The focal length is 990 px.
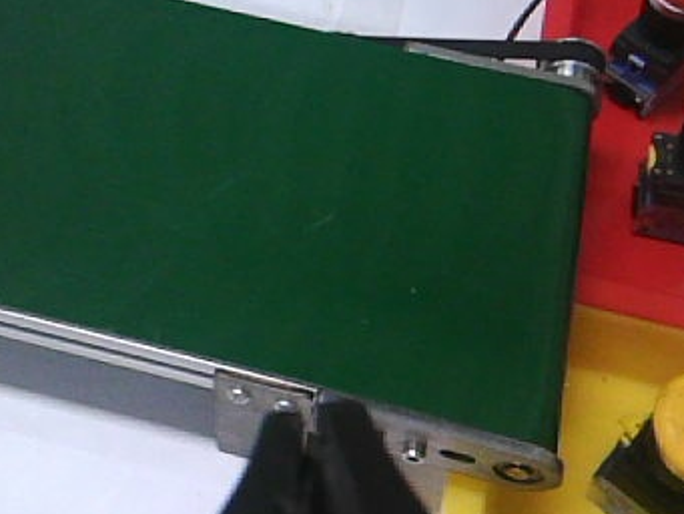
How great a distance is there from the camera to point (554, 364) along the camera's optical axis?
32.7cm

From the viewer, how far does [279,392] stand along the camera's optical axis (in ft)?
1.035

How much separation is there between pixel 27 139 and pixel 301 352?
0.419 ft

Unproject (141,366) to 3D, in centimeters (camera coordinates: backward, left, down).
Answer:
(-32.4, 6.6, 3.6)

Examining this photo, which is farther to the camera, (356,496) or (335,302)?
(335,302)

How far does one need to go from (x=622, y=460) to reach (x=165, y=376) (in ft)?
0.530

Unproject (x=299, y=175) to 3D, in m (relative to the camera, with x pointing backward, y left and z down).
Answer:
(-0.354, 0.015, -0.029)

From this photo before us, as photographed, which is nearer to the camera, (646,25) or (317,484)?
(317,484)

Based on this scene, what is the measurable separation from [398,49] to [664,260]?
14.9cm

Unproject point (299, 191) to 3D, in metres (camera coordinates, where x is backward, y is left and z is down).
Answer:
(-0.351, 0.015, -0.023)

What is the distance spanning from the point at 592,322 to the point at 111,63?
0.687 ft

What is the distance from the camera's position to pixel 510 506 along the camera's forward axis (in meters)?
0.371

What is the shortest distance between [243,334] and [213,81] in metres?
0.106

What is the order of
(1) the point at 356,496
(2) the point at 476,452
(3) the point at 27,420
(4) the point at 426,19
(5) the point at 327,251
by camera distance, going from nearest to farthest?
1. (1) the point at 356,496
2. (2) the point at 476,452
3. (5) the point at 327,251
4. (3) the point at 27,420
5. (4) the point at 426,19

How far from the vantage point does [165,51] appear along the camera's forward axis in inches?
14.81

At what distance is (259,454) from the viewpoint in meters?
0.100

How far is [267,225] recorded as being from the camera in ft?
1.123

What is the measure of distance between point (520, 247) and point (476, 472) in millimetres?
78

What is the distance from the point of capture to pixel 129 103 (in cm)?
36.3

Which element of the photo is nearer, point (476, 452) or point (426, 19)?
point (476, 452)

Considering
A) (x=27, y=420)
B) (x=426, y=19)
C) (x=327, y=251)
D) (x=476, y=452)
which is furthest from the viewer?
(x=426, y=19)

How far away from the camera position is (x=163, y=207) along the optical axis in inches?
13.46

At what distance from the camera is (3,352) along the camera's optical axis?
38.5 cm
